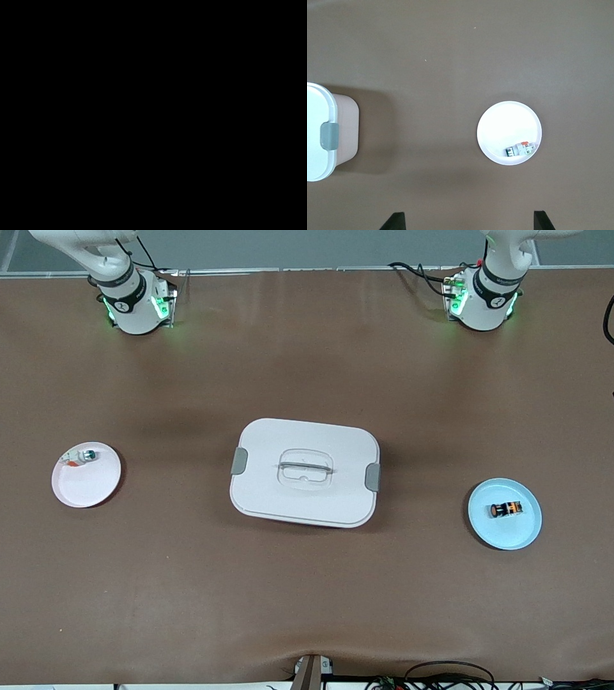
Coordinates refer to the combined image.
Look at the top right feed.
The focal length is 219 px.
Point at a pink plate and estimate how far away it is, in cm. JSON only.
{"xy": [494, 121], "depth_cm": 63.8}
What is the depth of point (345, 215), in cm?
70.2
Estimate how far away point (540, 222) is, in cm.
13.1
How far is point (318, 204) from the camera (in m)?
0.703
